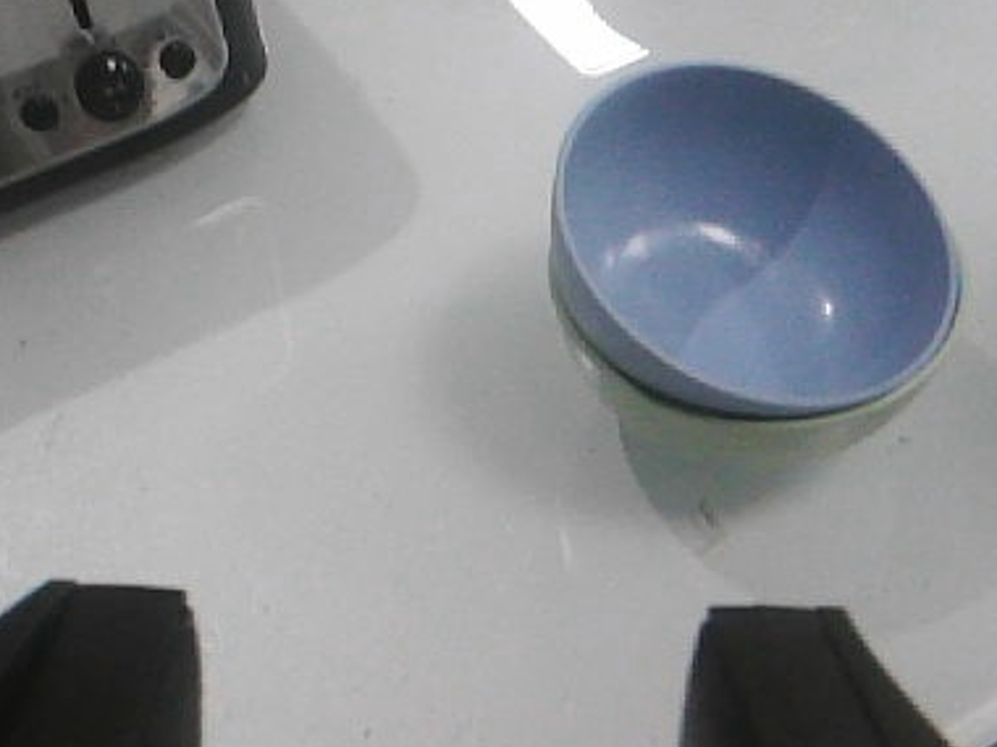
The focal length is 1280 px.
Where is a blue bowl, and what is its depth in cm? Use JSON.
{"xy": [751, 255], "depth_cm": 47.9}
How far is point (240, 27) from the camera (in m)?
0.534
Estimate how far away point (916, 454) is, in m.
0.439
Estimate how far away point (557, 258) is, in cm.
40.2
